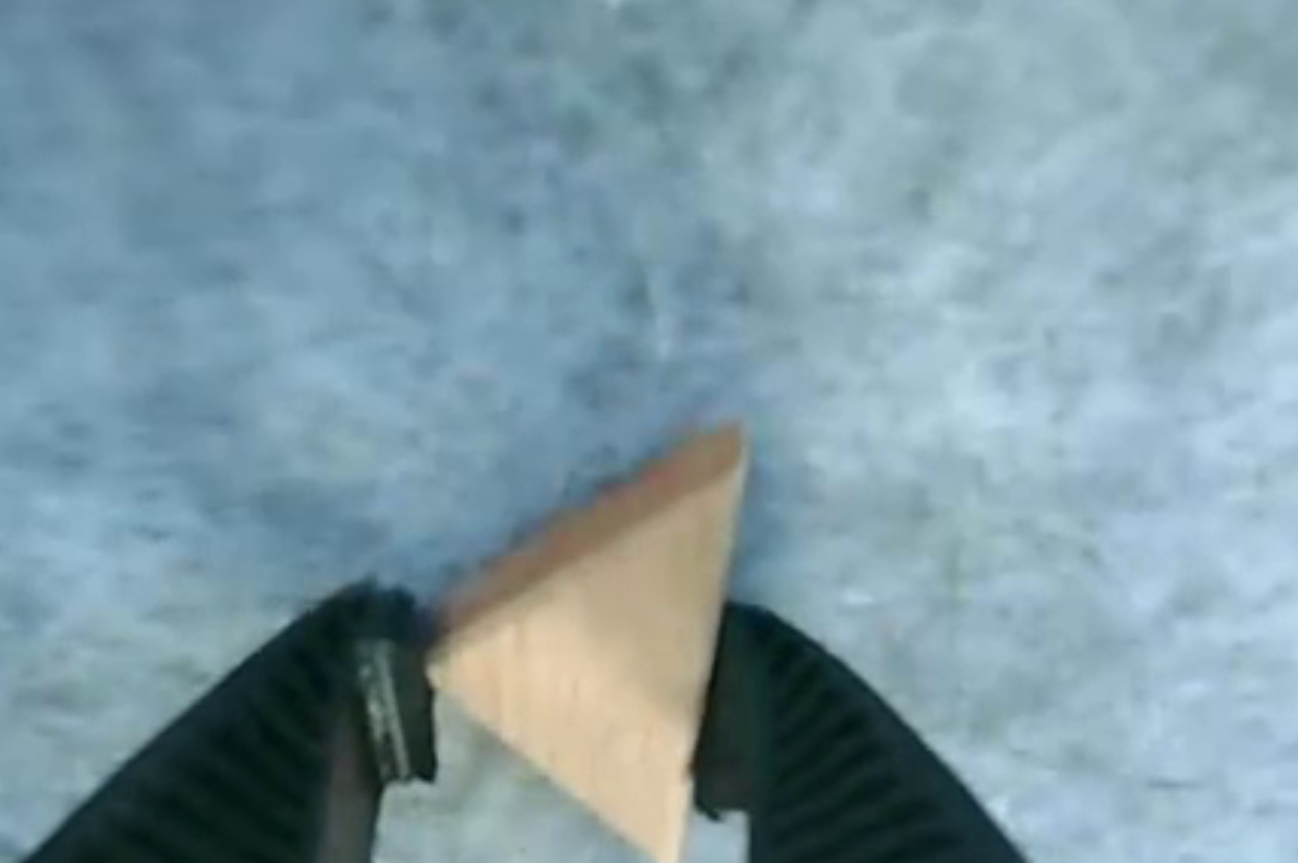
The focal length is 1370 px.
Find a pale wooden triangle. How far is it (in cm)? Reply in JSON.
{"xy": [600, 639], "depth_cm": 10.5}
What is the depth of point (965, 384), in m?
0.097
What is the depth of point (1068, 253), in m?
0.091
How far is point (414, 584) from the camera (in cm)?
11.1
